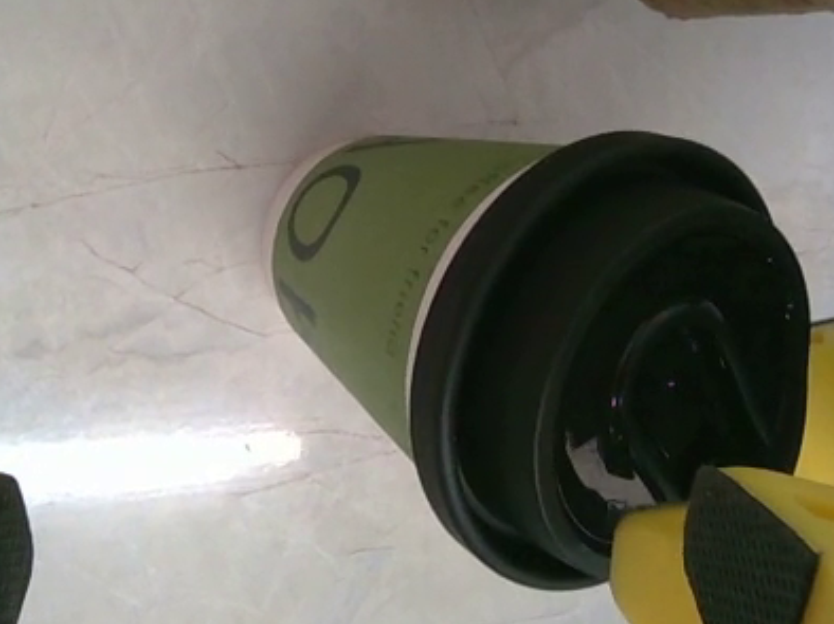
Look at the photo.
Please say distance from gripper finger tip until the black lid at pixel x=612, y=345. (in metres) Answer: Roughly 0.065 meters.
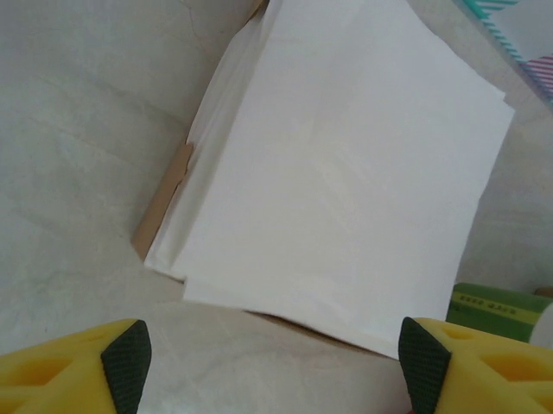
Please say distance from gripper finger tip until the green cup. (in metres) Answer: Roughly 0.259 meters.
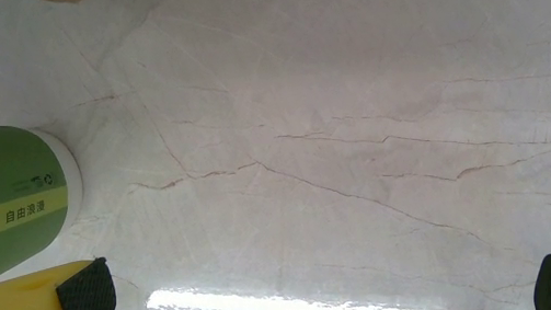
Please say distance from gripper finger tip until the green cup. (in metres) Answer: Roughly 0.158 meters.
